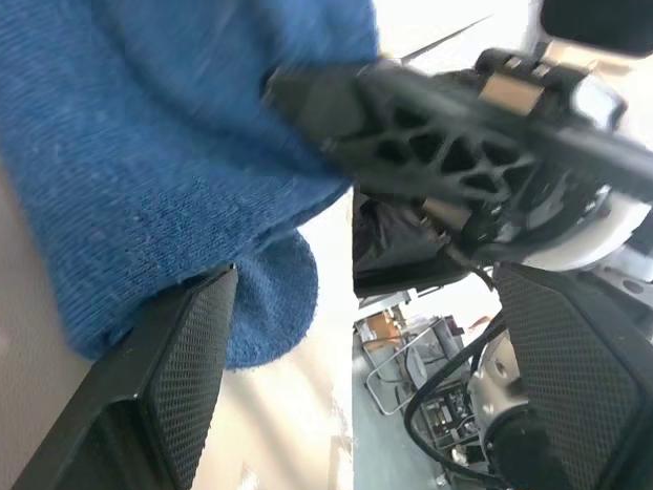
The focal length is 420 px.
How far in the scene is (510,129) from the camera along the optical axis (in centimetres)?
9.3

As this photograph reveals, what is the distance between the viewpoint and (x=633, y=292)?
0.591ft

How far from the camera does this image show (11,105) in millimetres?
77

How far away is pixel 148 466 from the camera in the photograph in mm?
63

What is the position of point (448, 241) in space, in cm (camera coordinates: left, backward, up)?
(-3.6, -12.1, 0.1)

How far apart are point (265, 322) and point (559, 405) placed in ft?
0.27

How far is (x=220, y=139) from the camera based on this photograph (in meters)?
0.09

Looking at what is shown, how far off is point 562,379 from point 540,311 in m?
0.01

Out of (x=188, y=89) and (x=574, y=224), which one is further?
(x=574, y=224)

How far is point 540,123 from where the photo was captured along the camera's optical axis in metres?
0.10

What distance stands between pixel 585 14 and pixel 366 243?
73.9cm

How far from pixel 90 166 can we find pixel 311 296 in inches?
3.22

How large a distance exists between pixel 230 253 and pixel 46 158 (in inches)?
1.47

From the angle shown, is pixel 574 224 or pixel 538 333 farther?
pixel 574 224

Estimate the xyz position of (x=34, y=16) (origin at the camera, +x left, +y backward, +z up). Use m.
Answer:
(0.060, -0.083, 0.047)

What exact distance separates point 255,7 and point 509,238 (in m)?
0.09

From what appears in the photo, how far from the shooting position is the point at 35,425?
7.0 centimetres

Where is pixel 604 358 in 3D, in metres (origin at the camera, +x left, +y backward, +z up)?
(-0.043, -0.063, -0.018)

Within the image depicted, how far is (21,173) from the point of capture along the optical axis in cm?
7.5

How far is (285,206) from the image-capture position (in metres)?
0.09

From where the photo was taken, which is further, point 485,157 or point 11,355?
point 485,157
